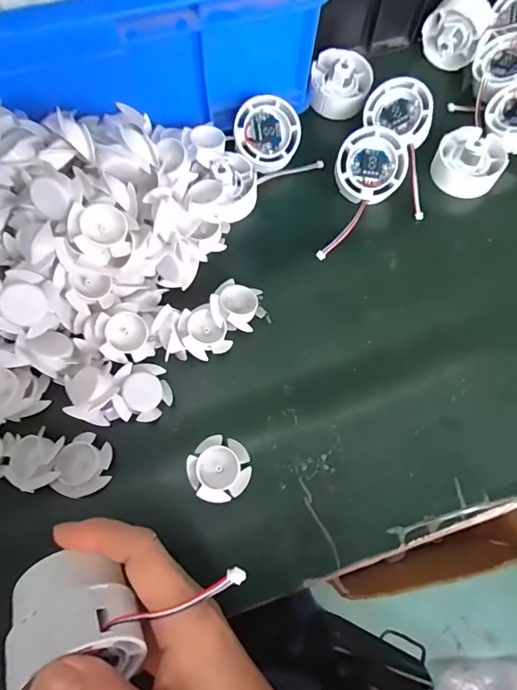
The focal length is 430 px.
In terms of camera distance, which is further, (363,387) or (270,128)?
(270,128)

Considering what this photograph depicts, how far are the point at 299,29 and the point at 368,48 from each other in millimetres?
110

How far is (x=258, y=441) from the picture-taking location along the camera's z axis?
296mm

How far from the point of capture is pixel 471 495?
0.927ft

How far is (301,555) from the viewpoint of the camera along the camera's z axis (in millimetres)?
273

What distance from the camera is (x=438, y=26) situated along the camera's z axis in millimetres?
388

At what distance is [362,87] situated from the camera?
0.389 meters

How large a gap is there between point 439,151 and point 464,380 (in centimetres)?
19.5

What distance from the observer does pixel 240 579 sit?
16.7 centimetres

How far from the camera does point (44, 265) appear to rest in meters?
0.264

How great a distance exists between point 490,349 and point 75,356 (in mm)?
301

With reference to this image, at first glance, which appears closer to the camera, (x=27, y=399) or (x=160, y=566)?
(x=160, y=566)

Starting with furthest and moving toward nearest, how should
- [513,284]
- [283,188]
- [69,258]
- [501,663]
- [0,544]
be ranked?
[501,663], [283,188], [513,284], [0,544], [69,258]

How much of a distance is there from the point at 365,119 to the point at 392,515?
0.316 m

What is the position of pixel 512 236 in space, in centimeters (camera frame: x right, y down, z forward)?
(20.8, -8.9, 34.8)

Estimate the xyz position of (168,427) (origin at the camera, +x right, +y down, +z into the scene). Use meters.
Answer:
(-0.063, 0.058, 0.299)

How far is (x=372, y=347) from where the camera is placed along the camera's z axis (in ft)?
1.047

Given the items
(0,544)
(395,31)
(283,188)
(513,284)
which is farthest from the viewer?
(395,31)

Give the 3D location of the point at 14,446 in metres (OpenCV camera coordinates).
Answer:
(-0.160, 0.067, 0.280)

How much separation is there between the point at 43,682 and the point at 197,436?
157 millimetres

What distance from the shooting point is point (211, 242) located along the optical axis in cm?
33.2

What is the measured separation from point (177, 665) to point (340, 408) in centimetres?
17.8

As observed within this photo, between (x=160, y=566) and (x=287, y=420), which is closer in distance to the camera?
(x=160, y=566)
